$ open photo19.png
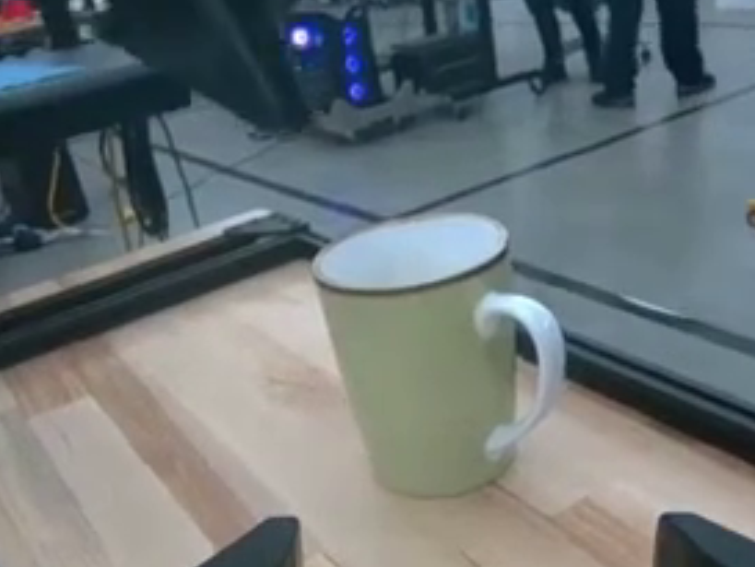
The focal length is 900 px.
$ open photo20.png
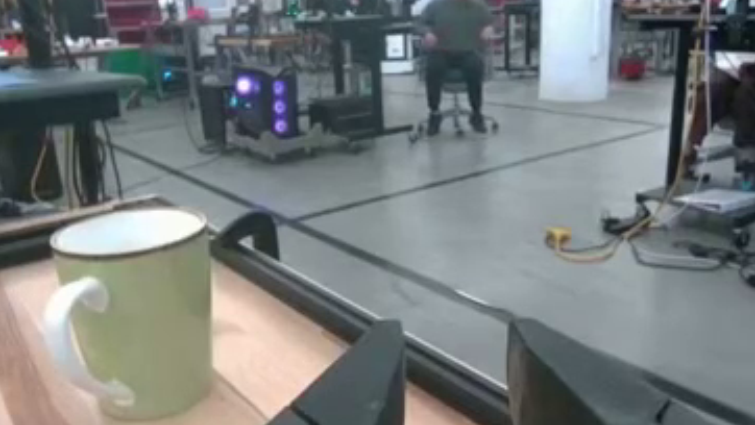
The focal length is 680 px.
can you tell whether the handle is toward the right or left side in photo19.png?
right
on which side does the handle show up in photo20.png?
left
